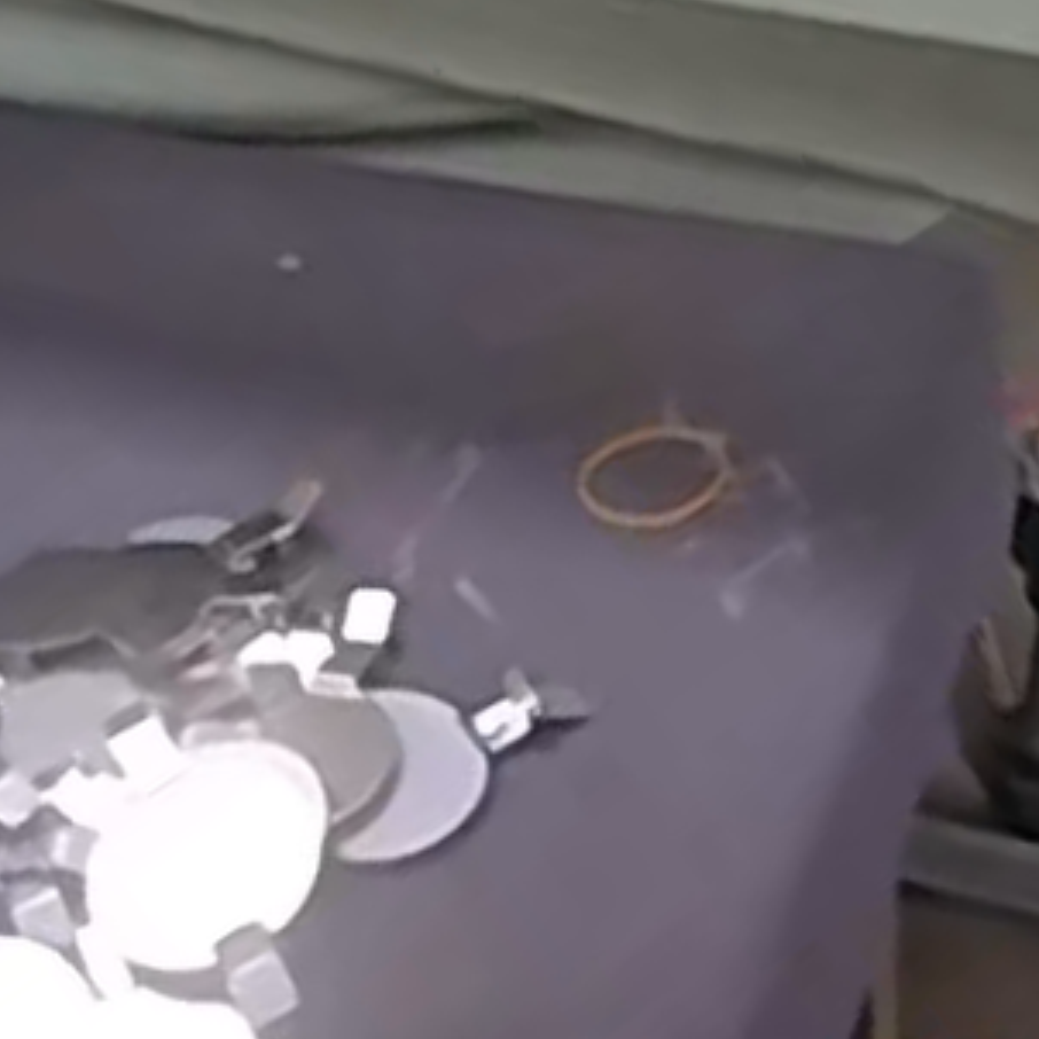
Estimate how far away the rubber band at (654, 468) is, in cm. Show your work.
Edge pixels: (575, 476), (737, 476)
True size ≈ 4.9 cm
Apparent size = 737 - 575 = 162 px
Focal length ≈ 2160 px
Depth = focal length · true size / apparent size = 2160 · 4.9 / 162 = 65.3 cm
